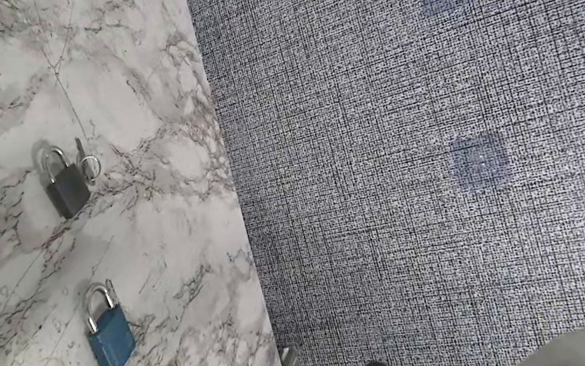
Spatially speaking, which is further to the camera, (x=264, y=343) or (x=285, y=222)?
(x=285, y=222)

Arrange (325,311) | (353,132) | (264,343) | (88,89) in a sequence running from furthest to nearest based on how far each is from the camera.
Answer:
(325,311), (353,132), (264,343), (88,89)

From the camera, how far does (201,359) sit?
1.570 ft

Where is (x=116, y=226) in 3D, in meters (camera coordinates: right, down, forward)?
(-0.157, 0.037, 0.379)

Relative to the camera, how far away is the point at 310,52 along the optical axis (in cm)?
70.6

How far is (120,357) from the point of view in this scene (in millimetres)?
329

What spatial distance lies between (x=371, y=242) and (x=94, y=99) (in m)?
0.49

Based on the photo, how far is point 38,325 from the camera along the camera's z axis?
0.900ft

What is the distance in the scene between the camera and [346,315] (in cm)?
76.3

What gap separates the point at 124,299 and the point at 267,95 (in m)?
0.43

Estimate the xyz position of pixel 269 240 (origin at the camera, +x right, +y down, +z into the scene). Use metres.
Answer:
(-0.044, 0.088, 0.765)

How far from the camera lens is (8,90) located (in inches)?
11.16

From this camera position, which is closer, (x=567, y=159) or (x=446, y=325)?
(x=567, y=159)

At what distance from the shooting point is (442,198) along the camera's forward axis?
27.92 inches

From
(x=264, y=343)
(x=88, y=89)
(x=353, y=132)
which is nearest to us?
(x=88, y=89)

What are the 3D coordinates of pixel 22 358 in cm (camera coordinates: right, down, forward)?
(-16.9, 10.4, 25.8)

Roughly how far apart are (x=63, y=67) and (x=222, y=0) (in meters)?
0.42

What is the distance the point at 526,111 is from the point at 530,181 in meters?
0.09

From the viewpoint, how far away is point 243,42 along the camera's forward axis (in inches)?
28.38

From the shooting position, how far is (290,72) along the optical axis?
28.20 inches

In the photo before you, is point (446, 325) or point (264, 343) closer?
point (264, 343)

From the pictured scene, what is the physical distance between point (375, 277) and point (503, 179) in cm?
22.0

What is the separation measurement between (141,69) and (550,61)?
0.53 m
